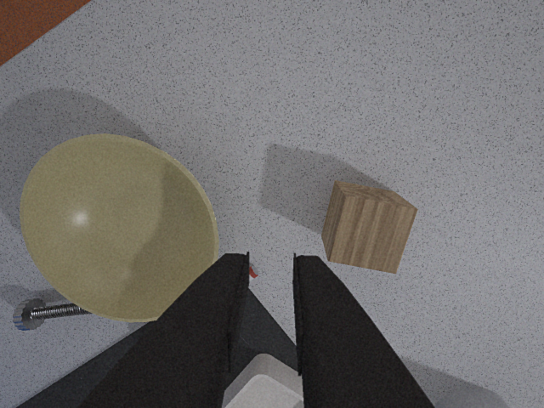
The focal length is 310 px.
Prompt: Ranking the bolt at (37, 311) and the block at (366, 227) by distance from the camera, which comes out farther? Format: JSON
Response: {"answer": "bolt"}

Prompt: What distance is the bowl at (117, 225) from the camera at in centimetres? Format: JSON
Response: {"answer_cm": 27.3}

Prompt: Is the surface at (462, 405) in front of the surface at (93, 135), as seen from the camera? Format: JSON
Response: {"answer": false}

Prompt: How far is the surface at (195, 162) from me, looking through this camera in centimetres? Format: JSON
Response: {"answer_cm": 25.7}

Prompt: Which of the surface at (461, 343) or the surface at (350, 195) is the shorter distance from the camera? Format: JSON
Response: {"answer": "surface at (350, 195)"}

Prompt: camera to the surface at (160, 57) distance pls
Measure in centimetres. Format: JSON
Response: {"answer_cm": 23.5}

Prompt: From the camera, how far is the surface at (106, 290) in centimetres? Format: JSON
Response: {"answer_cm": 26.1}

